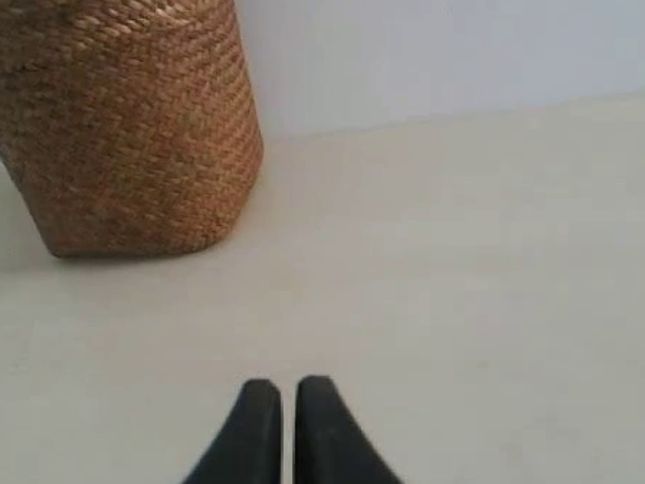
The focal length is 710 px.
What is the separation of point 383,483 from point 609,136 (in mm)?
567

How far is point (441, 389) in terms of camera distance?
390 millimetres

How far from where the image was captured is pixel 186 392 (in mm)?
429

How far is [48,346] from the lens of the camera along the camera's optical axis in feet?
1.631

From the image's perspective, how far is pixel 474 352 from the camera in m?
0.410

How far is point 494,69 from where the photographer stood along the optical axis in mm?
646

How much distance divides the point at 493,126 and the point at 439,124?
5.0cm

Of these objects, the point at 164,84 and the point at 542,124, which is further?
the point at 542,124

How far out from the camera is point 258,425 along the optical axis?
97 mm

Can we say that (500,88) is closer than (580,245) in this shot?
No

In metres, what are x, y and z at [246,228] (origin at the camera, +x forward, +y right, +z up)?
(0.584, -0.063, 0.011)

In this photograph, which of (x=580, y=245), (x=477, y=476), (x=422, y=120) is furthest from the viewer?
(x=422, y=120)

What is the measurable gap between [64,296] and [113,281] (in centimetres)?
3.9

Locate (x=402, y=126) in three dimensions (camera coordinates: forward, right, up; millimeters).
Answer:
(690, 77, 112)

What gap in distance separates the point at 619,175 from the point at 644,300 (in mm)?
149

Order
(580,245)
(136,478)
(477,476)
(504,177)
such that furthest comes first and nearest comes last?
(504,177), (580,245), (136,478), (477,476)

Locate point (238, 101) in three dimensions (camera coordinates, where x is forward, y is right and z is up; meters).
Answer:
(0.561, -0.067, 0.112)

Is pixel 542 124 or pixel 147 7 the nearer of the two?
pixel 147 7

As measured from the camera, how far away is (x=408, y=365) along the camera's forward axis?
411 millimetres

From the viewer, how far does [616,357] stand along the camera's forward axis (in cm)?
38.6

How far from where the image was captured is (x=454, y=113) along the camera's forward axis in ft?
2.218

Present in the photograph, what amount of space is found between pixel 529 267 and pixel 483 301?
0.045 meters

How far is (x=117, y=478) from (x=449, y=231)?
28.1 centimetres
